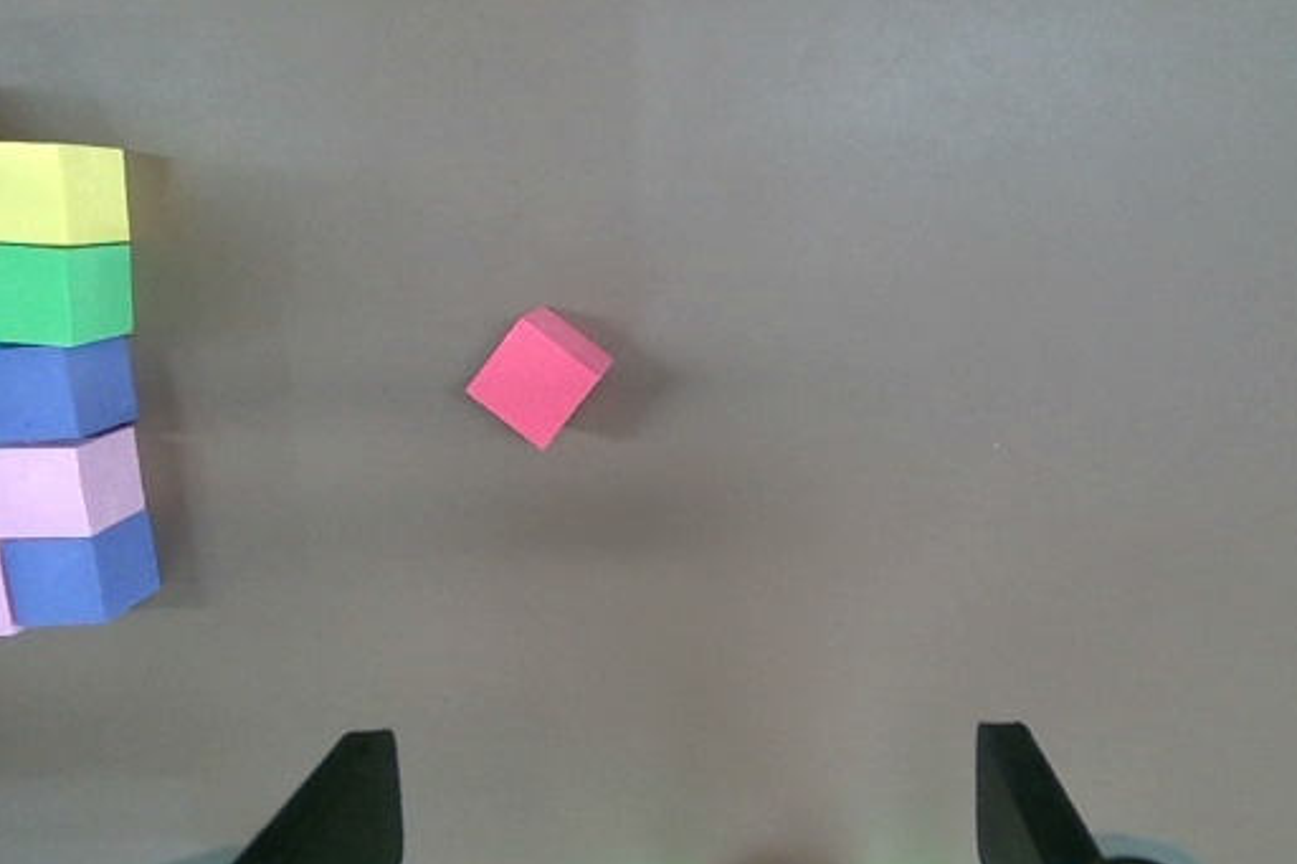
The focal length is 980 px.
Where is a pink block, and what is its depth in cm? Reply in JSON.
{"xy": [540, 371], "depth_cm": 59.8}
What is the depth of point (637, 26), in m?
0.616
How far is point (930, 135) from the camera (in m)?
0.625
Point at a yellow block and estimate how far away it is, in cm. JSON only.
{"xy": [24, 191], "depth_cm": 58.0}
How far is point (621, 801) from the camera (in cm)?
72.0
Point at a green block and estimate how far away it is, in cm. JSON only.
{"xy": [41, 295], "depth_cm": 59.3}
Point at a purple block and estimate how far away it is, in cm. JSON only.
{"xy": [97, 578], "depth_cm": 63.0}
